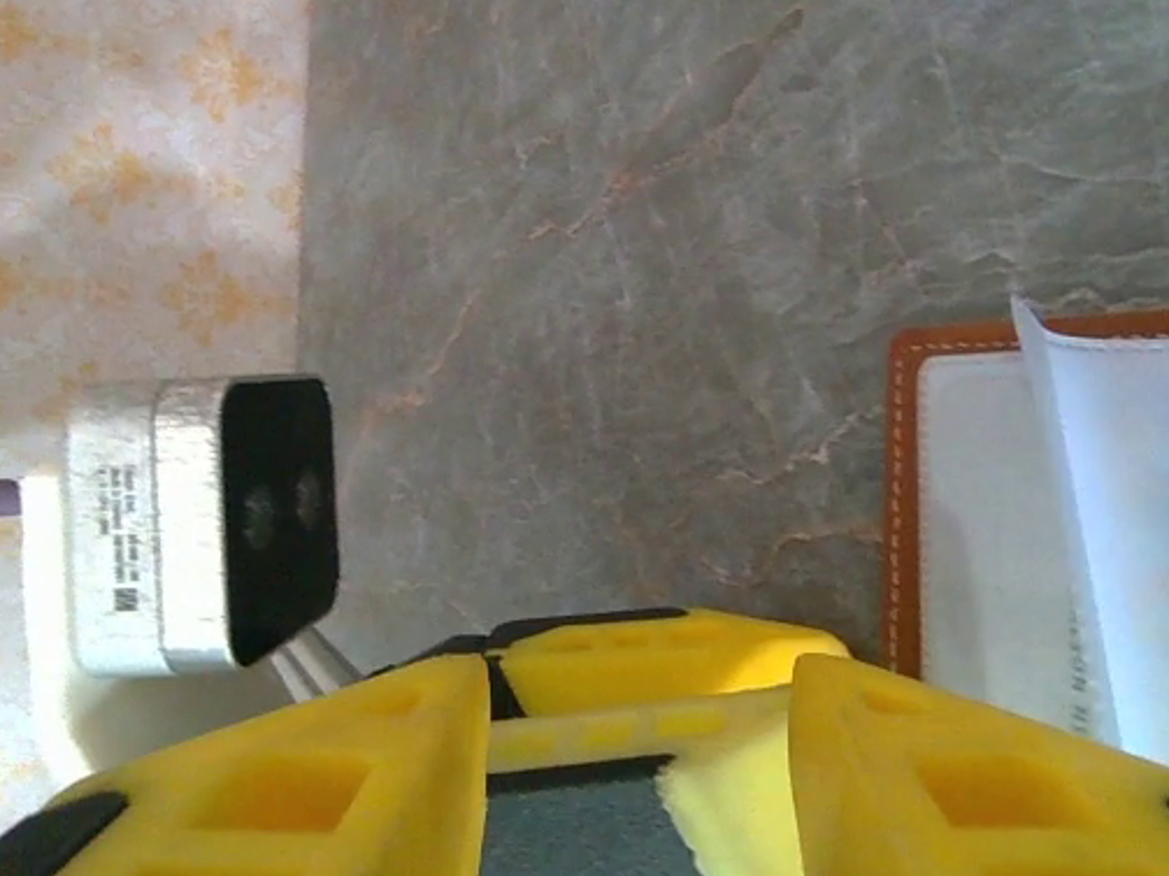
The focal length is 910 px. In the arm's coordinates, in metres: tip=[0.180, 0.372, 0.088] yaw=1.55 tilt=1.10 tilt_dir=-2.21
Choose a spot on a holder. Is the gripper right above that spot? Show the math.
Holder: at (902, 505)
Where the gripper would land: (1012, 631)
Error right in the image ~ -0.022 m
Error up in the image ~ 0.016 m
Image right, in the arm's axes = (cos(yaw), sin(yaw)) = (cos(1.55), sin(1.55)) = (0.021, 1.000)
Image up, in the arm's axes = (-sin(yaw), cos(yaw)) = (-1.000, 0.021)
Move = error right * image right + error up * image up = -0.022 * (0.021, 1.000) + 0.016 * (-1.000, 0.021) = (-0.016, -0.022) m
Goal = tip + move = (0.180, 0.372) + (-0.016, -0.022) = (0.164, 0.350) m
Distance to move = sqrt((-0.016)**2 + (-0.022)**2) = 0.027 m
Lined up (within 0.02 m)? 0.027 >= 0.02, so no
